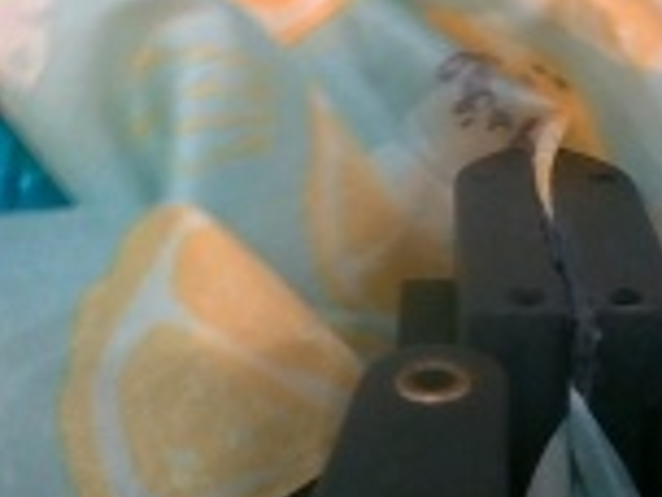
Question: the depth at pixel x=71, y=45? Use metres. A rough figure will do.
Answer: Approx. 0.14 metres.

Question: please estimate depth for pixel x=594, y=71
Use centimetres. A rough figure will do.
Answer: Approx. 12 centimetres.

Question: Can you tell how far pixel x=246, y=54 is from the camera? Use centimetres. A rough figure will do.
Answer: Approx. 14 centimetres.

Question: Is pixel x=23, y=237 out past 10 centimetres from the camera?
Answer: Yes.

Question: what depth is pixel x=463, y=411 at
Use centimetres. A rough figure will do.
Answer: Approx. 7 centimetres.

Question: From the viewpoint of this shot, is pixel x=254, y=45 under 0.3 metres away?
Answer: Yes.

